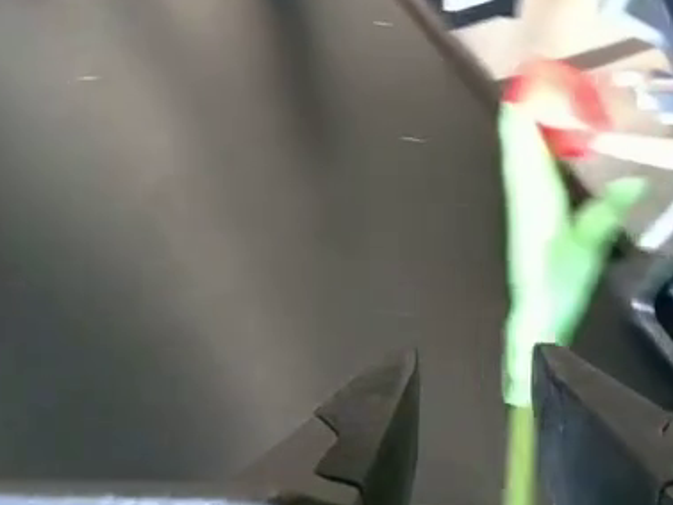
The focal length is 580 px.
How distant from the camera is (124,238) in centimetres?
21.8

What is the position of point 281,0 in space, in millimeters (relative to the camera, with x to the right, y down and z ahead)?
(-26, -125, 300)

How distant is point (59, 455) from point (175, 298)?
5.6 centimetres

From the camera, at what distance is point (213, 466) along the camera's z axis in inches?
6.53

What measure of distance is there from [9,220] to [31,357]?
6.1 cm

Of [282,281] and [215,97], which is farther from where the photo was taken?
[215,97]

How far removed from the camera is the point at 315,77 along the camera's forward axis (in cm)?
26.2

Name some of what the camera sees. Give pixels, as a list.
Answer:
- stem [520,391]

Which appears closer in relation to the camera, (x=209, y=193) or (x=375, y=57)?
(x=209, y=193)

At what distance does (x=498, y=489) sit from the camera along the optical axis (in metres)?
0.15

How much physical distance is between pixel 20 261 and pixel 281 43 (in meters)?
0.14

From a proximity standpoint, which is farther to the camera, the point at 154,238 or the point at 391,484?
the point at 154,238

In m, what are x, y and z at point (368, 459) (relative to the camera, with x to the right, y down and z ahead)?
(0.004, 0.022, 0.062)

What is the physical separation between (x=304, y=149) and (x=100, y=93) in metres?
0.10

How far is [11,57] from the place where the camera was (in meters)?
0.29

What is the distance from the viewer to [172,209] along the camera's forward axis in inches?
8.81

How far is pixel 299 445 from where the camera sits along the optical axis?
67 mm

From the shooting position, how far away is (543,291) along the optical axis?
0.596 feet
